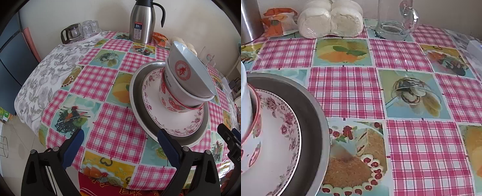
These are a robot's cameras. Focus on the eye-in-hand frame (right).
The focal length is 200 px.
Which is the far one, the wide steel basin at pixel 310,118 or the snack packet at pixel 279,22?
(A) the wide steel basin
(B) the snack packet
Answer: (B) the snack packet
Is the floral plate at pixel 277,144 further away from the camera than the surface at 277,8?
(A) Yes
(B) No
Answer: (B) No
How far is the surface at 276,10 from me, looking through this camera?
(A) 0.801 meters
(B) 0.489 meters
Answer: (B) 0.489 meters
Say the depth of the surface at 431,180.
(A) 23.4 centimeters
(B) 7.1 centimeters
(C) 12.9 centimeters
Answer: (A) 23.4 centimeters
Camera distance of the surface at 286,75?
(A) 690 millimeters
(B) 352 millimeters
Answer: (B) 352 millimeters
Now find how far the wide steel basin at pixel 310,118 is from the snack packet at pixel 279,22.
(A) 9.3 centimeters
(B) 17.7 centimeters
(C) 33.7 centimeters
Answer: (C) 33.7 centimeters
